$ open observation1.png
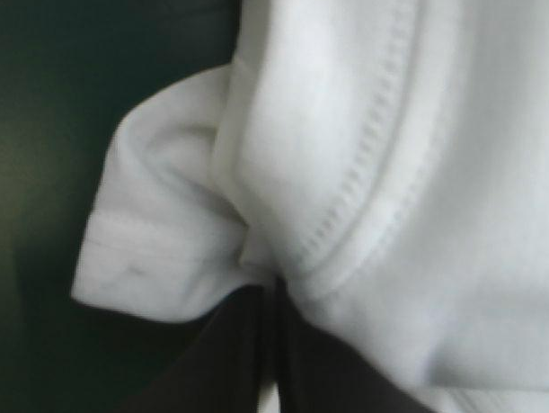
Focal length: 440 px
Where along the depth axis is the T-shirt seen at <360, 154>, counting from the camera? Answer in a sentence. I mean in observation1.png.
The T-shirt seen at <360, 154> lies at roughly 9.2 centimeters from the camera.
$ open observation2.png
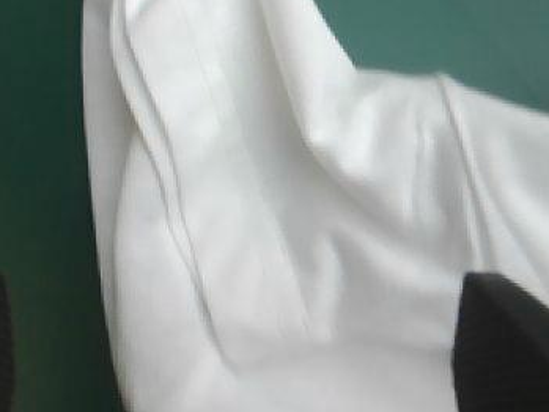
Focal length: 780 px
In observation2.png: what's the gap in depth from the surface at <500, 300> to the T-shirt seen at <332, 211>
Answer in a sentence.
From the viewpoint, the T-shirt seen at <332, 211> is farther than the surface at <500, 300> by approximately 13.3 centimeters.
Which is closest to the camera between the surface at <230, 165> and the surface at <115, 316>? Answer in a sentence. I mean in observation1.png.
Out of the surface at <230, 165> and the surface at <115, 316>, closest to the camera is the surface at <230, 165>.
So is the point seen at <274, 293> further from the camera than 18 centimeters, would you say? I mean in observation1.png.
No
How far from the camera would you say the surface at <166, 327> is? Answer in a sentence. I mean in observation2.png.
The surface at <166, 327> lies at roughly 23.6 centimeters from the camera.
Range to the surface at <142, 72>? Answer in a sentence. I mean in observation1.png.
The image puts the surface at <142, 72> at a depth of 10.2 centimeters.
